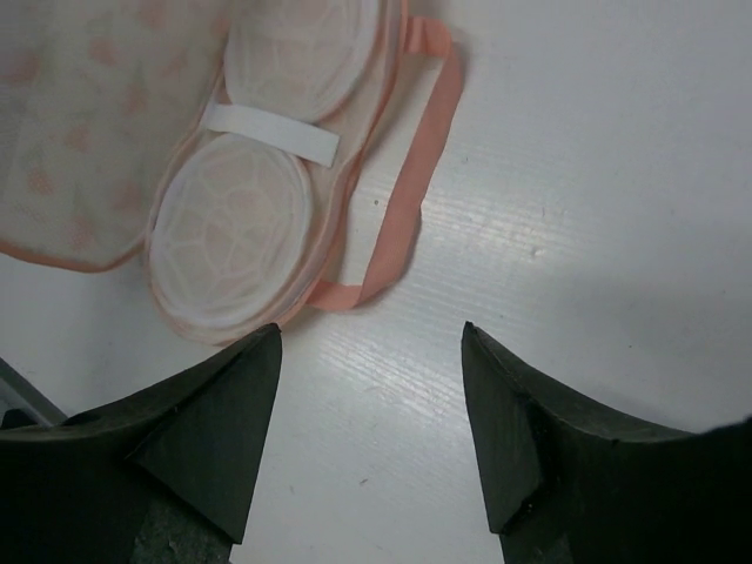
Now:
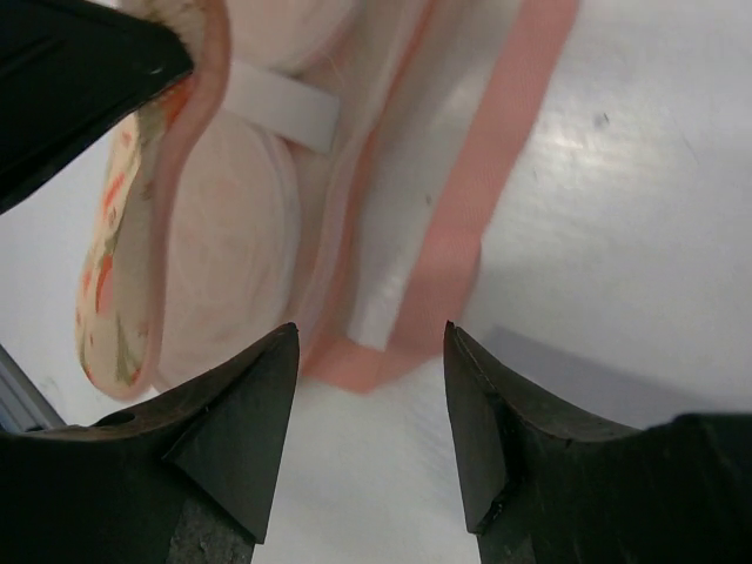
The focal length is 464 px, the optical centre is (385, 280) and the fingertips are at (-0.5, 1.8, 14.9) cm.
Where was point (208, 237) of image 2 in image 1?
[233, 232]
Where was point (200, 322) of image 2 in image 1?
[223, 289]
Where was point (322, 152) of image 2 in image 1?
[327, 166]
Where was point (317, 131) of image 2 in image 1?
[325, 154]
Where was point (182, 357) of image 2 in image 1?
[210, 312]
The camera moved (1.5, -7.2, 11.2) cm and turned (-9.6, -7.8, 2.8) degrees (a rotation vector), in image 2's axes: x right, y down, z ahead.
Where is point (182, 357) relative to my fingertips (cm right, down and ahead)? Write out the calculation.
Same point in image 1: (210, 312)
Lens distortion: small
Corrected for the turn = (210, 312) rotated by (9.6, 7.8, -2.8) degrees = (279, 241)
Shift in y = 241 − 357 = -116 px
Pixels from centre = 241 − 280 = -39 px
Depth = (focal length × move down − pixels from centre × move ahead) ÷ shift = (464 × (-7.2) − (-39) × 11.2) ÷ (-116) = (-3340.8 − (-436.8)) ÷ (-116) = -2904 ÷ (-116) = 25.0 cm
Right of the camera = (x − centre x) × depth ÷ focal length = (182 − 385) × 25.0 ÷ 464 = -10.9 cm
Down from the camera = (y − centre y) × depth ÷ focal length = (357 − 280) × 25.0 ÷ 464 = 4.1 cm
From the fingertips = (right, down, depth) − fingertips = (-10.9, 4.1, 25.0) − (-0.5, 1.8, 14.9) = (-10.4, 2.3, 10.1) cm
Would closing now pinch that exact spot? no
